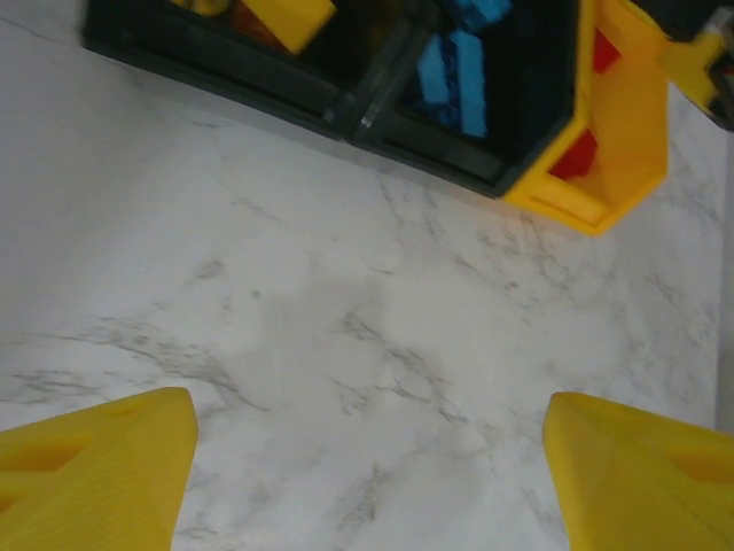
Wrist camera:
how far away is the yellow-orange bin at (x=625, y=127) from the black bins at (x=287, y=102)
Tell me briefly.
10.9 inches
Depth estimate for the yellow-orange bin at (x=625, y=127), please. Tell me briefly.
13.6 inches or so.
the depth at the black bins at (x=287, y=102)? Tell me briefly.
It's about 8.2 inches away.
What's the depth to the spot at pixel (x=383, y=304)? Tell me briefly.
I'd say 10.9 inches.
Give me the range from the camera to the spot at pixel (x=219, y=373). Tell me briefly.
Roughly 8.7 inches.
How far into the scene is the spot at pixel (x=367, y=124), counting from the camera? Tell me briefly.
Somewhere near 8.8 inches.
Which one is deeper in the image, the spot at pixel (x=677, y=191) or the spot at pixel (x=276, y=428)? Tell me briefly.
The spot at pixel (x=677, y=191), by depth.
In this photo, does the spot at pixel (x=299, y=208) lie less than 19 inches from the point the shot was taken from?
yes
